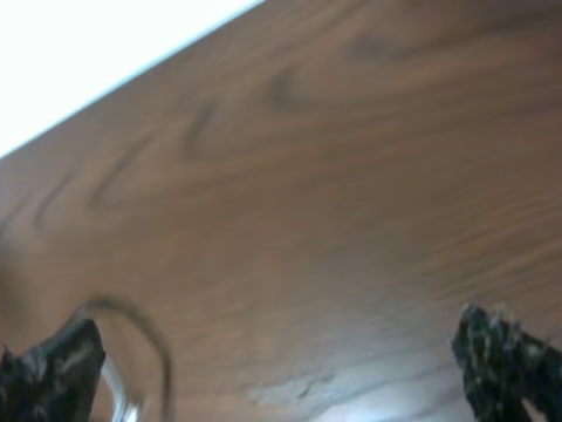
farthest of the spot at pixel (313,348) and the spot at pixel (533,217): The spot at pixel (313,348).
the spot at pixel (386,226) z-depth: 10.4 inches.
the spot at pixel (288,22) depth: 11.7 inches.
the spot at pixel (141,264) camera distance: 14.4 inches.
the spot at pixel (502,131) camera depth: 9.2 inches.
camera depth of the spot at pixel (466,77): 9.5 inches.
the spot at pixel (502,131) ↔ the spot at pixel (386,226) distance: 3.6 inches.
